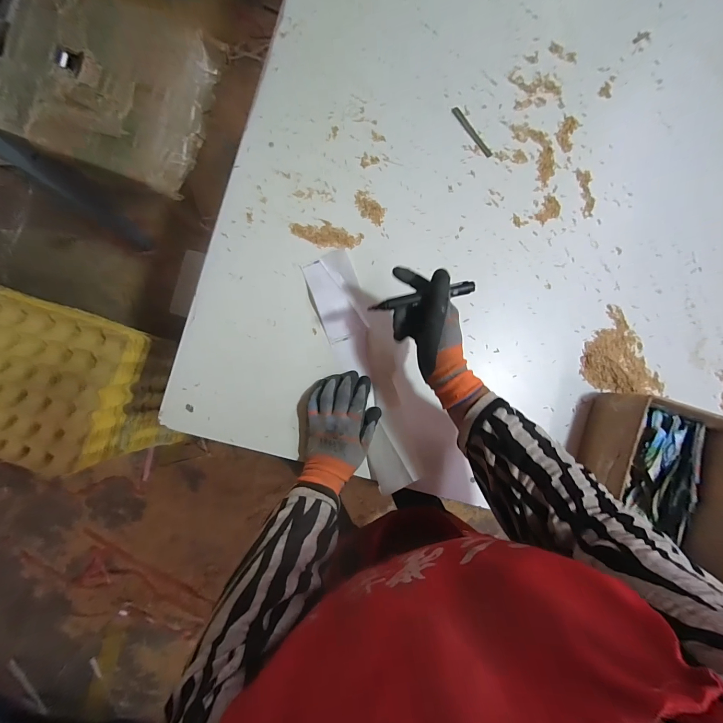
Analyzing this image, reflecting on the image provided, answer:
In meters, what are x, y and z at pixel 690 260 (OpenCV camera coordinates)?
(0.563, -0.172, 0.568)

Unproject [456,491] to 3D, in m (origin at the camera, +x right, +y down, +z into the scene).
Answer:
(0.146, 0.200, 0.508)

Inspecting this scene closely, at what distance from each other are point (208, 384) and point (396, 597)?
38.7cm

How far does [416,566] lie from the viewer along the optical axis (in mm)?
296

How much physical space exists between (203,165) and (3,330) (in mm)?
996

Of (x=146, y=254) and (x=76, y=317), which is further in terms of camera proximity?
(x=146, y=254)

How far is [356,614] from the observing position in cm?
25.4

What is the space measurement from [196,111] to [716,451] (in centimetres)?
112.9

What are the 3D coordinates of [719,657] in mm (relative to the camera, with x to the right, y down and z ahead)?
(188, 156, 175)

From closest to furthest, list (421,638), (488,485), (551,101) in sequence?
(421,638)
(488,485)
(551,101)

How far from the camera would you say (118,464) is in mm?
1278

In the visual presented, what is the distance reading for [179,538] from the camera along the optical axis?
1.246 meters

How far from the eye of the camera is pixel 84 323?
2.205 ft

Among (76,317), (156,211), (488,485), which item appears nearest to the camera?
(488,485)

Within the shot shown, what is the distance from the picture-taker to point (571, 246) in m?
0.556

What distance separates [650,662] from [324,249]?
0.528 meters

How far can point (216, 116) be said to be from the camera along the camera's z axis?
4.286 ft

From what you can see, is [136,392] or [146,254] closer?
[136,392]

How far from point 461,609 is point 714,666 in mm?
127

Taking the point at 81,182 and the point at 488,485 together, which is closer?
the point at 488,485

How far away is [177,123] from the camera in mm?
692

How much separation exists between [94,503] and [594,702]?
1.608 meters

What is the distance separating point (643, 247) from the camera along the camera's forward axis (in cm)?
56.3
